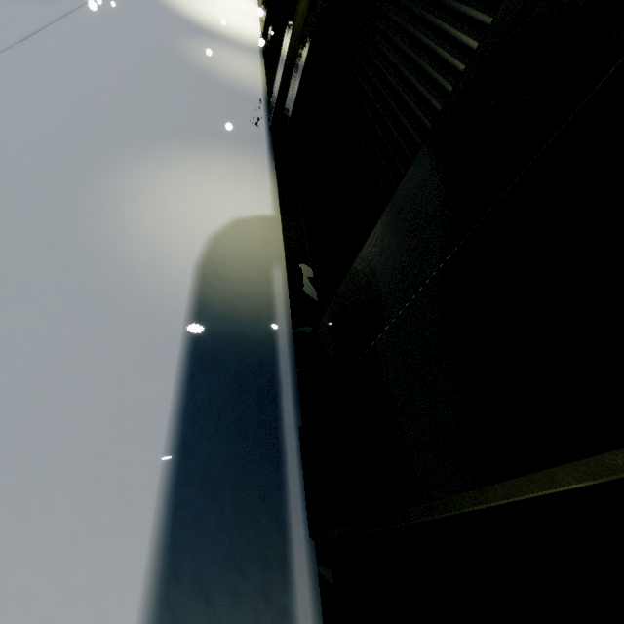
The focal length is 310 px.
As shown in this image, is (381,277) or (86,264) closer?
(381,277)

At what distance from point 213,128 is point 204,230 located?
3.43 metres

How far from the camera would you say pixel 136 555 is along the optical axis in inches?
87.2

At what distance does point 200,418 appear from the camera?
9.57ft

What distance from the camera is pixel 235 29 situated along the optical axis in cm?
1226

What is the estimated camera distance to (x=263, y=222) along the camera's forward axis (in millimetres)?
5125

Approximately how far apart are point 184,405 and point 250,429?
0.66 m

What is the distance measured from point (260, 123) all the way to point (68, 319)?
6.53m

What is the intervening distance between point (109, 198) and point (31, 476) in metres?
3.50

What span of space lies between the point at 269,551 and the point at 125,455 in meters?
1.40

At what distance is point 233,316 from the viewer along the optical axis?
3766mm

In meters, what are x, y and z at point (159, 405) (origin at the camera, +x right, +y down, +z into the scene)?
(-1.41, 0.86, 2.88)

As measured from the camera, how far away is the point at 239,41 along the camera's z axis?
11398mm

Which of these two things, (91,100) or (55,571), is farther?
(91,100)

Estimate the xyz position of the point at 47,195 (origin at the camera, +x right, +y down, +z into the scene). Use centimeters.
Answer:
(-337, -148, 397)

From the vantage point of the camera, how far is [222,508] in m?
2.55

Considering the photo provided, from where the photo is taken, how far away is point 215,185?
210 inches

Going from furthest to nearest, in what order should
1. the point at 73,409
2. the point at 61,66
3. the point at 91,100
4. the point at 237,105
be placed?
the point at 237,105
the point at 61,66
the point at 91,100
the point at 73,409

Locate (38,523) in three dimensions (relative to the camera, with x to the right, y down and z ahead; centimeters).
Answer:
(-188, 145, 215)

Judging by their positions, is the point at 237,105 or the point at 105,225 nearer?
the point at 105,225

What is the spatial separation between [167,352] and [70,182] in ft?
9.78

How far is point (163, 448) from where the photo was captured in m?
2.67

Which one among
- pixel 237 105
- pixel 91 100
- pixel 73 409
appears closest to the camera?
pixel 73 409
